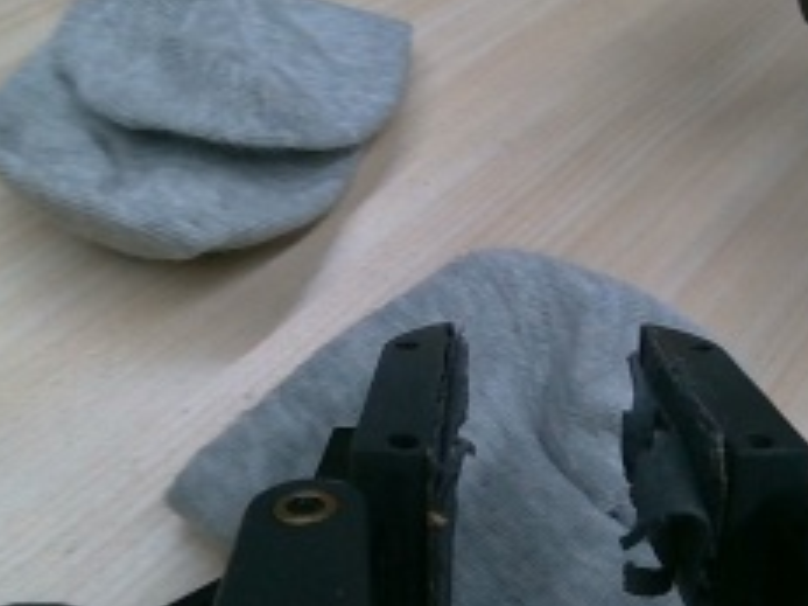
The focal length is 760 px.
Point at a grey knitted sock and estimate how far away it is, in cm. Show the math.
Position in the image: (187, 117)
Edge pixels: (31, 53), (353, 170)
Span in pixels = √((353 − 31)² + (170 − 53)²) = 343 px
Physical span ≈ 7.4 cm
Distance = focal length × physical span / span in pixels = 760 × 7.4 / 343 = 16.4 cm
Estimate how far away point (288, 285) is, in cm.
15.6
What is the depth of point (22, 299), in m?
0.144
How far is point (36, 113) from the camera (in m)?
0.155
